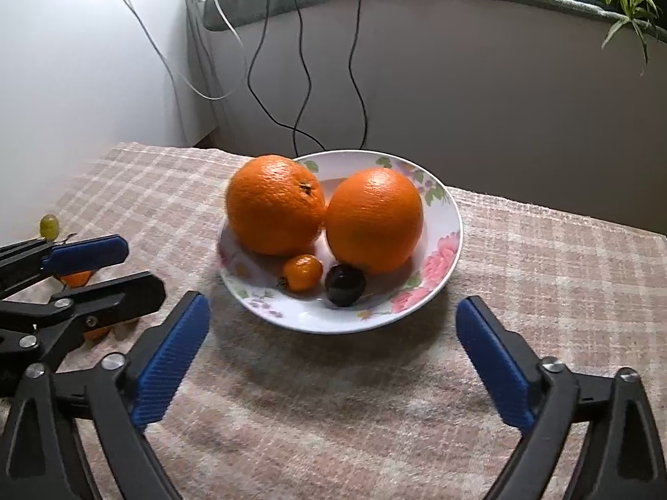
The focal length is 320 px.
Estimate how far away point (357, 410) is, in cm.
15.4
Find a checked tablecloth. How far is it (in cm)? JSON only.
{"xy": [329, 423], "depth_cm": 14.9}
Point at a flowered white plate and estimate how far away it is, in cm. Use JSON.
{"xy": [446, 275], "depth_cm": 17.8}
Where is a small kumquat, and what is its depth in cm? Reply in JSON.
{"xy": [301, 272], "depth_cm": 20.4}
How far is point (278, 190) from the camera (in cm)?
20.0
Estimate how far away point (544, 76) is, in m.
0.396
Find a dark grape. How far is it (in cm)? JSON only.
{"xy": [345, 285], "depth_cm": 18.8}
